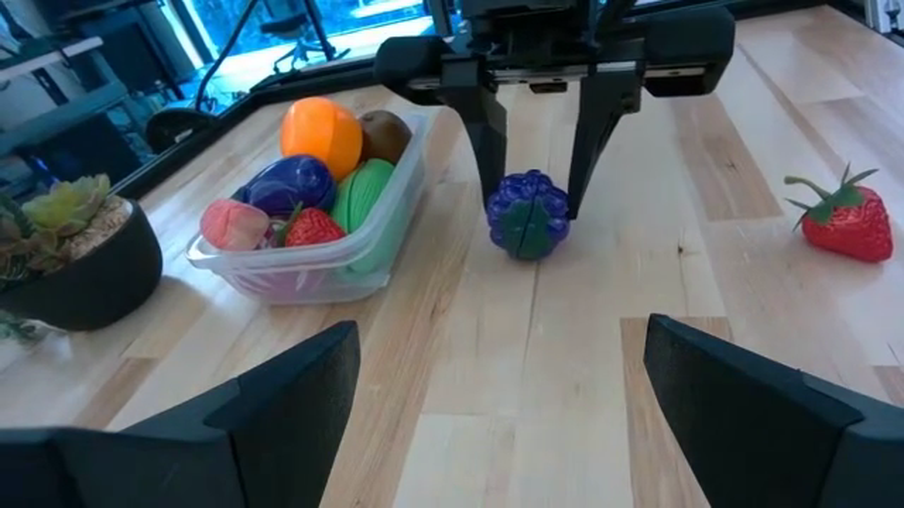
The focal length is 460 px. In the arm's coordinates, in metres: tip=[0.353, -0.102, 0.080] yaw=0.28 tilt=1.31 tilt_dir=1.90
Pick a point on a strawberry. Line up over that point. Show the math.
Strawberry: at (848, 223)
Spot straight below the gripper: below the picture
Offset right in the picture: about 0.160 m
Offset up in the picture: about 0.099 m
Picture right, in the arm's axes = (cos(yaw), sin(yaw)) = (cos(0.28), sin(0.28)) = (0.961, 0.276)
Picture up, in the arm's axes = (-sin(yaw), cos(yaw)) = (-0.276, 0.961)
Move = offset right * picture right + offset up * picture up = 0.160 * (0.961, 0.276) + 0.099 * (-0.276, 0.961) = (0.126, 0.139) m
Goal = tip + move = (0.353, -0.102) + (0.126, 0.139) = (0.479, 0.037) m
Distance to move = sqrt(0.126^2 + 0.139^2) = 0.188 m
Lined up to begin with (within 0.02 m)? 0.188 >= 0.02, so no
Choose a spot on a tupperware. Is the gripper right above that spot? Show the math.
Tupperware: at (370, 251)
Spot straight below the gripper: below the picture
Offset right in the picture: about -0.070 m
Offset up in the picture: about 0.134 m
Picture right, in the arm's axes = (cos(yaw), sin(yaw)) = (cos(0.28), sin(0.28)) = (0.961, 0.276)
Picture up, in the arm's axes = (-sin(yaw), cos(yaw)) = (-0.276, 0.961)
Move = offset right * picture right + offset up * picture up = -0.070 * (0.961, 0.276) + 0.134 * (-0.276, 0.961) = (-0.104, 0.109) m
Goal = tip + move = (0.353, -0.102) + (-0.104, 0.109) = (0.249, 0.007) m
Distance to move = sqrt((-0.104)^2 + 0.109^2) = 0.151 m
Lined up (within 0.02 m)? 0.151 >= 0.02, so no
